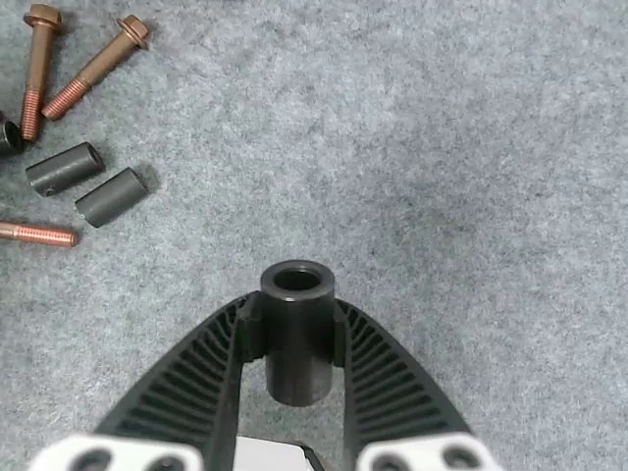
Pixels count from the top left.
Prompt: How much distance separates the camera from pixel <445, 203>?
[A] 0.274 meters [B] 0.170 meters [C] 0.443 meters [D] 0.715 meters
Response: A

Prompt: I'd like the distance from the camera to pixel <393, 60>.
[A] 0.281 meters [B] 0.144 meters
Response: A

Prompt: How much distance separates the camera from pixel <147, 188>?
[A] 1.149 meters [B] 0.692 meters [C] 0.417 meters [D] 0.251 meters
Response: D

